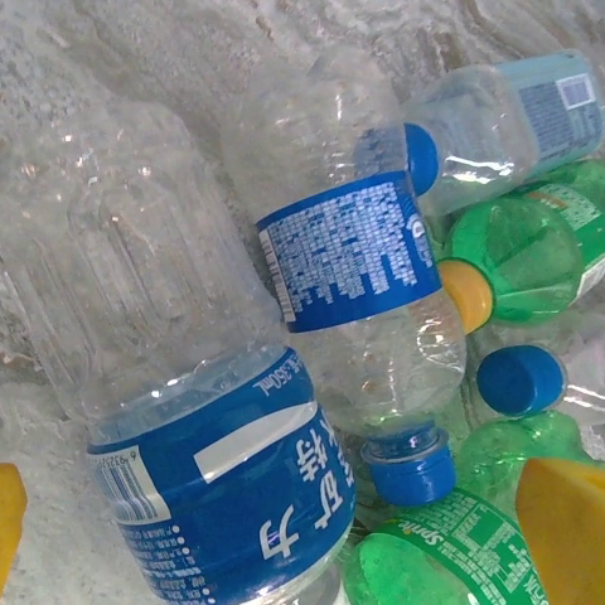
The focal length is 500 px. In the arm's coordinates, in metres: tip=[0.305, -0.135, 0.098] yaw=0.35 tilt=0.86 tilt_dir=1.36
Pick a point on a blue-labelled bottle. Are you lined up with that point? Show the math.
Blue-labelled bottle: pixel (222, 472)
Going straight down, the gripper lands at: (222, 480)
Gap right in the picture ≈ 0.000 m
Gap up in the picture ≈ 0.002 m
Picture right, in the arm's axes = (cos(yaw), sin(yaw)) = (cos(0.35), sin(0.35)) = (0.939, 0.343)
Picture up, in the arm's axes = (-sin(yaw), cos(yaw)) = (-0.343, 0.939)
Move = gap right · picture right + gap up · picture up = 0.000 · (0.939, 0.343) + 0.002 · (-0.343, 0.939) = (-0.001, 0.002) m
New position = tip + move = (0.305, -0.135) + (-0.001, 0.002) = (0.304, -0.133) m
Length of the move = √((-0.001)² + 0.002²) = 0.002 m
Lined up (within 0.02 m)? 0.002 < 0.02, so yes
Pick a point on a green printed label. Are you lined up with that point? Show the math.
Green printed label: pixel (463, 532)
Going straight down, the gripper lands at: (222, 480)
Gap right in the picture ≈ 0.095 m
Gap up in the picture ≈ -0.022 m
Picture right, in the arm's axes = (cos(yaw), sin(yaw)) = (cos(0.35), sin(0.35)) = (0.939, 0.343)
Picture up, in the arm's axes = (-sin(yaw), cos(yaw)) = (-0.343, 0.939)
Move = gap right · picture right + gap up · picture up = 0.095 · (0.939, 0.343) + (-0.022) · (-0.343, 0.939) = (0.097, 0.012) m
New position = tip + move = (0.305, -0.135) + (0.097, 0.012) = (0.402, -0.123) m
Length of the move = √(0.097² + 0.012²) = 0.098 m
Lined up (within 0.02 m)? 0.098 ≥ 0.02, so no
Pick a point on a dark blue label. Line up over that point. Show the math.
Dark blue label: pixel (233, 497)
Going straight down, the gripper lands at: (222, 480)
Gap right in the picture ≈ 0.003 m
Gap up in the picture ≈ -0.003 m
Picture right, in the arm's axes = (cos(yaw), sin(yaw)) = (cos(0.35), sin(0.35)) = (0.939, 0.343)
Picture up, in the arm's axes = (-sin(yaw), cos(yaw)) = (-0.343, 0.939)
Move = gap right · picture right + gap up · picture up = 0.003 · (0.939, 0.343) + (-0.003) · (-0.343, 0.939) = (0.004, -0.002) m
New position = tip + move = (0.305, -0.135) + (0.004, -0.002) = (0.309, -0.137) m
Length of the move = √(0.004² + (-0.002)²) = 0.004 m
Lined up to begin with (within 0.02 m)? 0.004 < 0.02, so yes
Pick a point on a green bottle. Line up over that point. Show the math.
Green bottle: pixel (527, 251)
Going straight down, the gripper lands at: (222, 480)
Gap right in the picture ≈ 0.141 m
Gap up in the picture ≈ 0.083 m
Picture right, in the arm's axes = (cos(yaw), sin(yaw)) = (cos(0.35), sin(0.35)) = (0.939, 0.343)
Picture up, in the arm's axes = (-sin(yaw), cos(yaw)) = (-0.343, 0.939)
Move = gap right · picture right + gap up · picture up = 0.141 · (0.939, 0.343) + 0.083 · (-0.343, 0.939) = (0.104, 0.126) m
New position = tip + move = (0.305, -0.135) + (0.104, 0.126) = (0.409, -0.009) m
Length of the move = √(0.104² + 0.126²) = 0.163 m
Lined up to begin with (within 0.02 m)? 0.163 ≥ 0.02, so no
